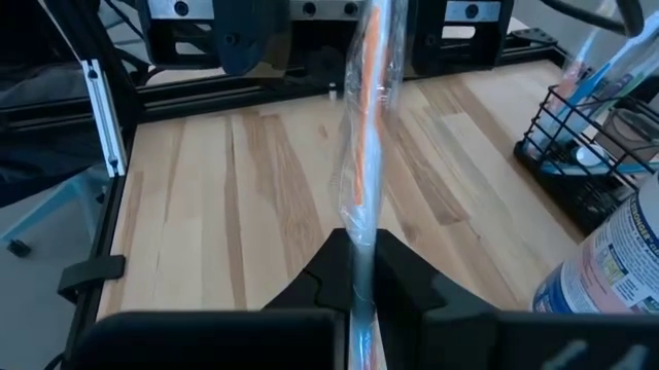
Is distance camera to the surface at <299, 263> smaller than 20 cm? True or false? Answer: False.
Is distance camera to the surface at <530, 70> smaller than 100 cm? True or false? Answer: True.
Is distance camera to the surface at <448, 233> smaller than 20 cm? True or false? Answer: False.
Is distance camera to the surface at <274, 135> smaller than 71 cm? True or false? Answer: True.
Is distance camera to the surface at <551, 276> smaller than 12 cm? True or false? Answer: False.
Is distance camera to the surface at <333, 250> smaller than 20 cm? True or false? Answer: True.
